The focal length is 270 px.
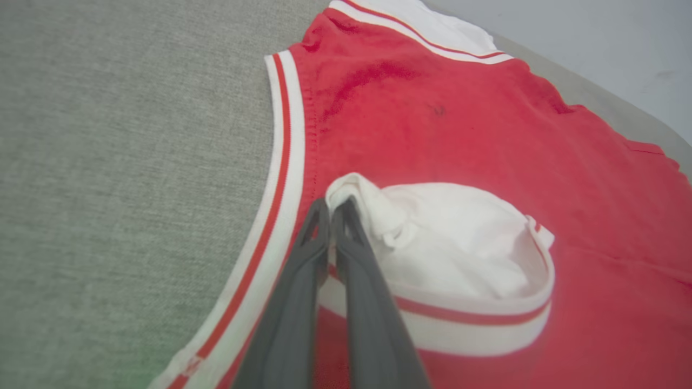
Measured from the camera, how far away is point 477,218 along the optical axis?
0.128m

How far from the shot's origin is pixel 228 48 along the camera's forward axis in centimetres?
14.9

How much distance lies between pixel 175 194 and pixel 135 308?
42 millimetres

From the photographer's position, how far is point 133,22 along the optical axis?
0.451 ft

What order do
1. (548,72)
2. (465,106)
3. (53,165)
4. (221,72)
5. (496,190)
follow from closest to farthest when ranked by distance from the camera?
(53,165), (221,72), (496,190), (465,106), (548,72)

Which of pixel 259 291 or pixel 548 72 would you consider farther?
pixel 548 72

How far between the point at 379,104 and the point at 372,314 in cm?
12.4

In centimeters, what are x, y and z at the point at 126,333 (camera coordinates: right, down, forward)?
(-7.1, 4.8, 8.3)

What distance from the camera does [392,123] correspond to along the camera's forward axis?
0.152m

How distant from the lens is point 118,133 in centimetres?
10.8

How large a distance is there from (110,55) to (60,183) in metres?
0.070

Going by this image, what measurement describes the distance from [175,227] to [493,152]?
184 millimetres

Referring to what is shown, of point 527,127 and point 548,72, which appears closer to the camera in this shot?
point 527,127

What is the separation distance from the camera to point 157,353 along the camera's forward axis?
0.083 metres

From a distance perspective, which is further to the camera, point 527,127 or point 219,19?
point 527,127

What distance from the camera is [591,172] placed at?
20.5cm

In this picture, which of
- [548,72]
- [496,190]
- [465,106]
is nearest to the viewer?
[496,190]

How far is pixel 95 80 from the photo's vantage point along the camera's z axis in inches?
4.57

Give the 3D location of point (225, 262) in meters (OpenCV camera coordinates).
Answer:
(-0.045, 0.030, 0.100)

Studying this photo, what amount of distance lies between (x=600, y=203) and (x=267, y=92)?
0.810 feet

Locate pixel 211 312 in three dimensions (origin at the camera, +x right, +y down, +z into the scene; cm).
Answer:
(-4.7, 4.5, 9.2)

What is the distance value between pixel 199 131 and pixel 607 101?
0.452 metres

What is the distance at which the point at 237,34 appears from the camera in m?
0.156
